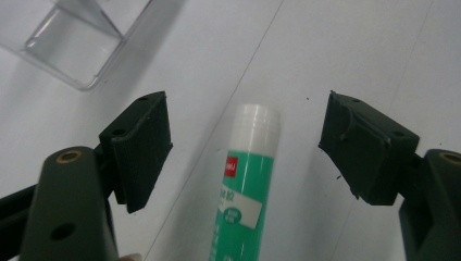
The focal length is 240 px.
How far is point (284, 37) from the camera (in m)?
0.16
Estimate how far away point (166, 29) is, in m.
0.16
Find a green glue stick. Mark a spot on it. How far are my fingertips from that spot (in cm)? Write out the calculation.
Where the fingertips would meet: pixel (241, 120), depth ≈ 10.8 cm
Green glue stick: pixel (244, 193), depth ≈ 11.4 cm
Ahead = object depth − fingertip depth = 11.4 − 10.8 = 0.6 cm
Right of the fingertips ≈ 0.2 cm
Down from the fingertips ≈ 3.5 cm
Straight-line distance = √(ahead² + right² + down²) = √(0.6² + 0.2² + 3.5²) = 3.6 cm
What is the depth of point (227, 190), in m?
0.12
